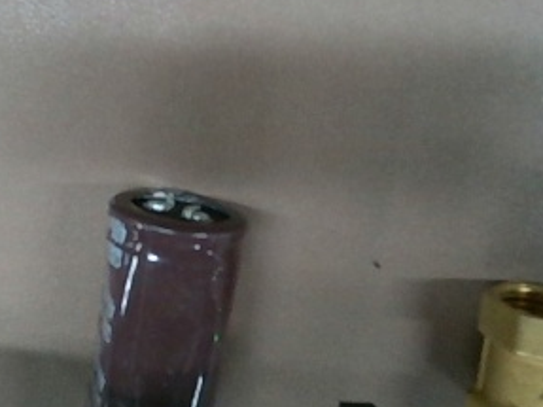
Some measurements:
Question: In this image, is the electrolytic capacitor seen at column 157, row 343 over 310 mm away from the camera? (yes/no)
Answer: No.

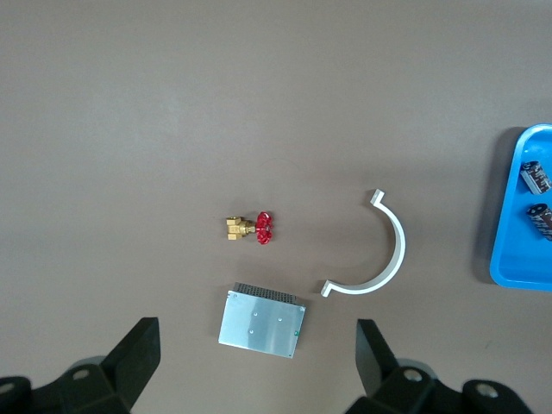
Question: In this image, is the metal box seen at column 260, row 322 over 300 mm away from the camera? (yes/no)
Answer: Yes.

